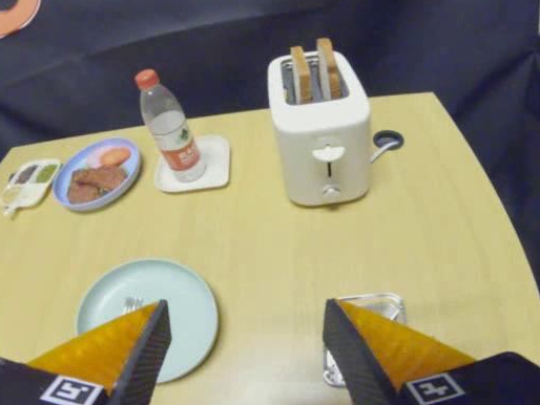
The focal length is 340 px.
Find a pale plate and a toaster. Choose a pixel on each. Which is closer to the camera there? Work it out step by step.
Pale plate: at (151, 279), depth ≈ 43.3 cm
Toaster: at (319, 125), depth ≈ 38.2 cm
Depths: 38.2 < 43.3
Closer to the camera: toaster
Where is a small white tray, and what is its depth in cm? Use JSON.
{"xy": [212, 146], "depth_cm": 65.6}
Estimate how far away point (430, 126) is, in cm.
58.3
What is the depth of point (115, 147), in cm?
69.2
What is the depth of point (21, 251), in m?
0.523
